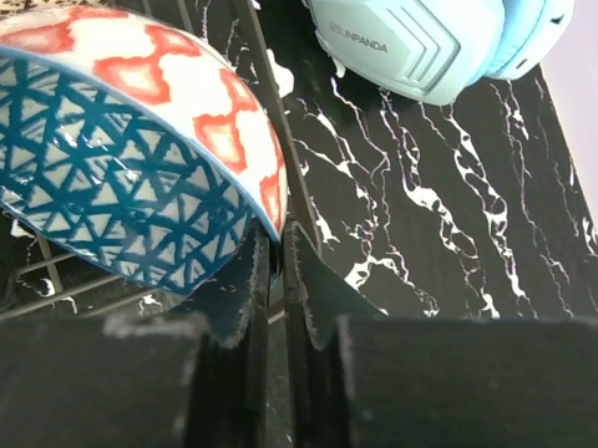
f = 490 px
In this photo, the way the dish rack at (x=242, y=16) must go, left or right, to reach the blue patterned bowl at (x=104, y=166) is left.
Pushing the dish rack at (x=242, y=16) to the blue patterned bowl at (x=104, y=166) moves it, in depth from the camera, closer
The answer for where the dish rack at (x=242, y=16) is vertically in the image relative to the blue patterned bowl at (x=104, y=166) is up.
